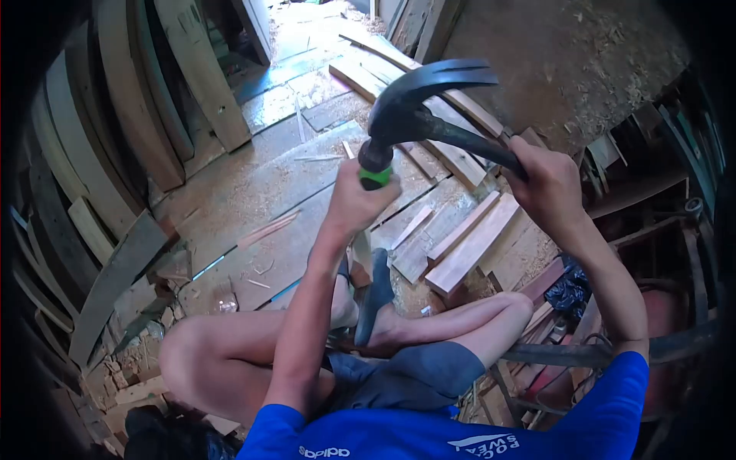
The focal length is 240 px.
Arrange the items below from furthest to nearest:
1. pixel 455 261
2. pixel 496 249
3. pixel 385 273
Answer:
pixel 496 249 > pixel 455 261 > pixel 385 273

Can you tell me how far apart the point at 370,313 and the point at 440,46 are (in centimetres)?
106.3

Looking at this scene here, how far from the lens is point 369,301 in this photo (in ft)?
1.775

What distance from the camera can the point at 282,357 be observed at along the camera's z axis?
27.2 centimetres

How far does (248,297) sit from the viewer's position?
56.8 centimetres

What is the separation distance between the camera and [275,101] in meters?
0.727

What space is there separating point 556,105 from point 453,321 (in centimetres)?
83.4

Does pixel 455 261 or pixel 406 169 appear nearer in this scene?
pixel 455 261

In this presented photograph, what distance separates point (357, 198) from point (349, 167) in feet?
0.115

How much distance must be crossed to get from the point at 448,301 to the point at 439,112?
0.670 metres

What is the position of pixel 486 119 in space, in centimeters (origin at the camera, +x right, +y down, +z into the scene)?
(44.5, -42.8, 77.7)

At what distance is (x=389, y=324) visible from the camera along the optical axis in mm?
550

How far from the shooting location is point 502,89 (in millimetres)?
735

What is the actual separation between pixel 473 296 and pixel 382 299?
0.344m

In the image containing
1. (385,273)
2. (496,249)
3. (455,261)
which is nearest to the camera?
(385,273)

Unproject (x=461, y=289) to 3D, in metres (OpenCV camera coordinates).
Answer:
(0.264, 0.185, 0.659)

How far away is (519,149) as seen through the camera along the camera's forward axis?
0.175 meters

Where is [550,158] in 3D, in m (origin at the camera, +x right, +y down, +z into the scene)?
(0.162, -0.064, 0.163)

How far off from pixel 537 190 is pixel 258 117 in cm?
85.1

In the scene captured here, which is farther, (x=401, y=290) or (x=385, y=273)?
(x=401, y=290)

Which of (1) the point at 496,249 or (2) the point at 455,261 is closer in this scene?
(2) the point at 455,261

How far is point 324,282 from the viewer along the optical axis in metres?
0.279

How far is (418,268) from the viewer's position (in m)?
0.674
